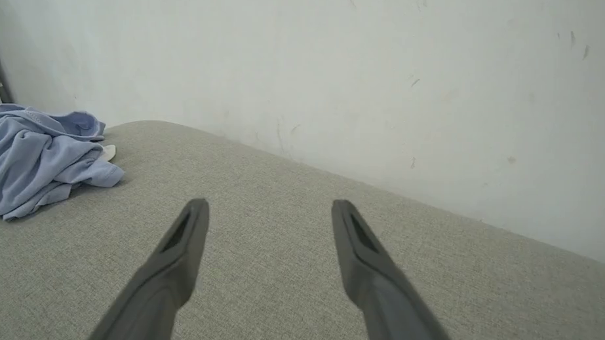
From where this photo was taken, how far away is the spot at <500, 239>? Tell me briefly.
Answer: The spot at <500, 239> sits 38.5 centimeters from the camera.
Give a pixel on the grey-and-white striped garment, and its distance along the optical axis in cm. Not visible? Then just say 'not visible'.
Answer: not visible
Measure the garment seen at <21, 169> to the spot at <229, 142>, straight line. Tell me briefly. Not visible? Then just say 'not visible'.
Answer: distance from the garment seen at <21, 169> to the spot at <229, 142> is roughly 29.9 centimeters
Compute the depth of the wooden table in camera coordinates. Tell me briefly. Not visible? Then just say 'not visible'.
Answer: not visible
